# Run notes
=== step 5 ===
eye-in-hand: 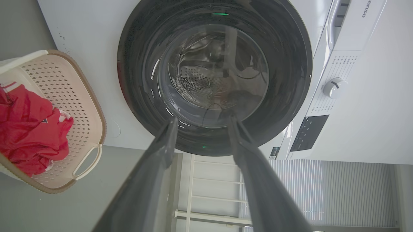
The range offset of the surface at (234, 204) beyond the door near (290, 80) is 147.4 cm.
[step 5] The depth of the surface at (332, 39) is 36.0 cm.
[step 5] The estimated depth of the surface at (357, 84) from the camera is 43.7 cm.
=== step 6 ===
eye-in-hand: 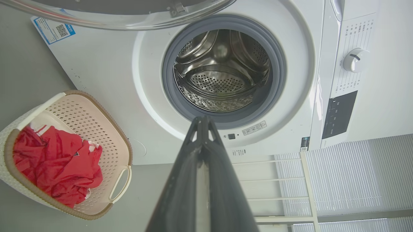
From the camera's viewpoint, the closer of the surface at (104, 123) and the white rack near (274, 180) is the surface at (104, 123).
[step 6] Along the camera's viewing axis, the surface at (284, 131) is 49.6 cm out.
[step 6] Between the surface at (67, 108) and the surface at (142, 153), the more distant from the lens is the surface at (142, 153).
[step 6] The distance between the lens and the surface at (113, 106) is 52.3 cm.
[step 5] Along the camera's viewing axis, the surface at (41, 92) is 42.0 cm out.
